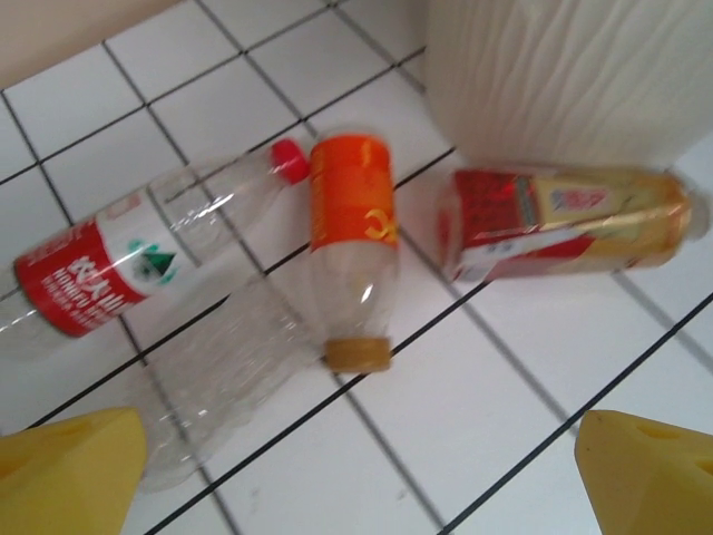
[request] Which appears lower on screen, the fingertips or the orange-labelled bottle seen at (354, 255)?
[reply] the fingertips
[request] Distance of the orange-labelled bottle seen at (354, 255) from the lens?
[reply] 264 mm
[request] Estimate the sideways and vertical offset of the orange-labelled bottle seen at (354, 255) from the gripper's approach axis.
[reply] left by 2 mm / down by 37 mm
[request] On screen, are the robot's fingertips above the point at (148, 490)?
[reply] yes
